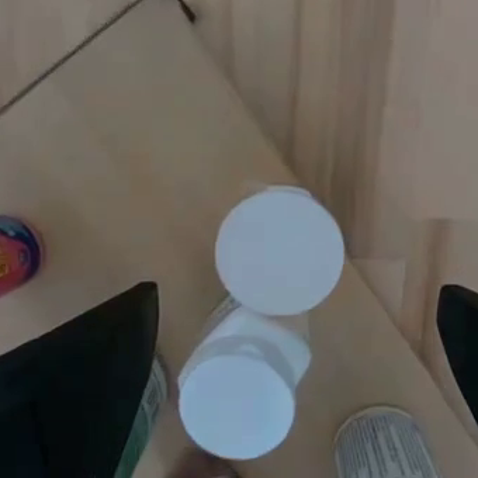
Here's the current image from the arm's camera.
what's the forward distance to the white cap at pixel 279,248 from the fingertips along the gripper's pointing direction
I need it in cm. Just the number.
4.9

